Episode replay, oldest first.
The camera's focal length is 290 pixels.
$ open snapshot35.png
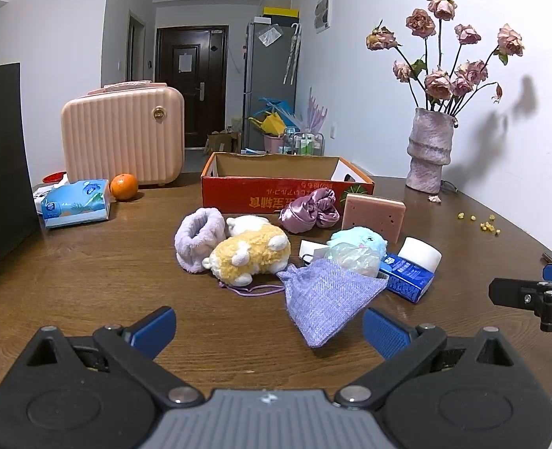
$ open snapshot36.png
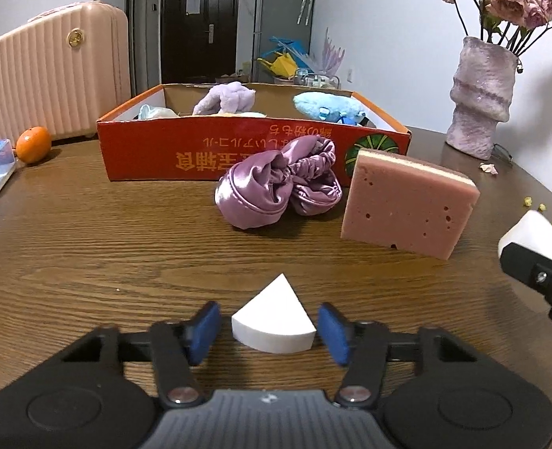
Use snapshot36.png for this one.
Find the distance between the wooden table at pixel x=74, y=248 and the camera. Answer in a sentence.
It's 20.2 cm away.
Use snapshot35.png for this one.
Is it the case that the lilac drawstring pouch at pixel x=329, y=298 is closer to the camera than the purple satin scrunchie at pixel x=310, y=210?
yes
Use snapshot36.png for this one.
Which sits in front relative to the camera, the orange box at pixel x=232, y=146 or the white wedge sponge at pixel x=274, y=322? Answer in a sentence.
That would be the white wedge sponge.
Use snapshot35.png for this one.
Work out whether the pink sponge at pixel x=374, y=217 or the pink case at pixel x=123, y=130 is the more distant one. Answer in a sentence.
The pink case is the more distant one.
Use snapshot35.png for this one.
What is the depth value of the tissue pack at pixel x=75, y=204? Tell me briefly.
Maybe 44.8 cm.
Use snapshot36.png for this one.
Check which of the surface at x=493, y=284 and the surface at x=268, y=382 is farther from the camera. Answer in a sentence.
The surface at x=493, y=284 sits farther back.
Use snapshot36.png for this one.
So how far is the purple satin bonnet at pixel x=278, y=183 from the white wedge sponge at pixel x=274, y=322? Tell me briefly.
About 11.8 cm apart.
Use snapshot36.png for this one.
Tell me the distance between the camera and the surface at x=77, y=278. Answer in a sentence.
That's 17.8 cm.
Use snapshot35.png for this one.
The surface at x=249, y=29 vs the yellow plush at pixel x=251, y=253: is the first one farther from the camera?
yes
